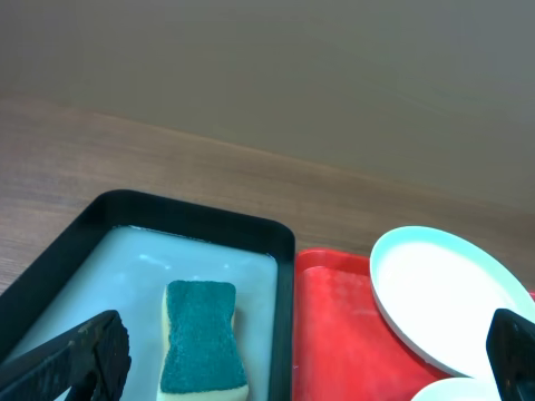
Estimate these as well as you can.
If the green scouring sponge were pushed farther away from the gripper in the camera view, which side of the gripper would it end up on, right or left?
Answer: Left
Would the black tray at (123, 207) be cut away before the middle if you cropped the photo bit by bit from its left side?
Answer: Yes
